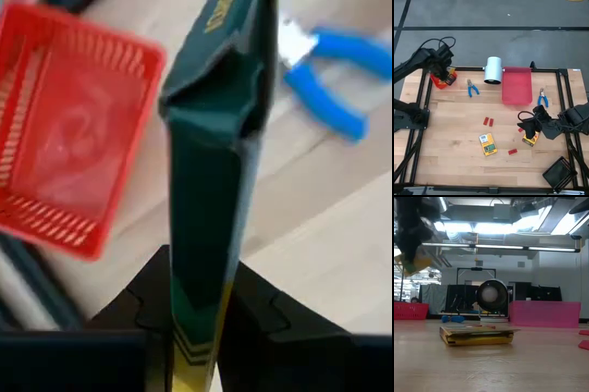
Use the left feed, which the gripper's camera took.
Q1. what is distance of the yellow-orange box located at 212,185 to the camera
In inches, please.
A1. Roughly 1.9 in from the viewpoint.

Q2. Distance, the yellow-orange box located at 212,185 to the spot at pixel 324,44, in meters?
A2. Around 0.257 m, point to point.

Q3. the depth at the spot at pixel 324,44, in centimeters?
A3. Estimated at 26.3 cm.

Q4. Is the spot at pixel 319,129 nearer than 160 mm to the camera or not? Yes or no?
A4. No.

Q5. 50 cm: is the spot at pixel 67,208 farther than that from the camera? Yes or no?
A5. No.

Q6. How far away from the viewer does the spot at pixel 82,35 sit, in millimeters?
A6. 228 mm or so.

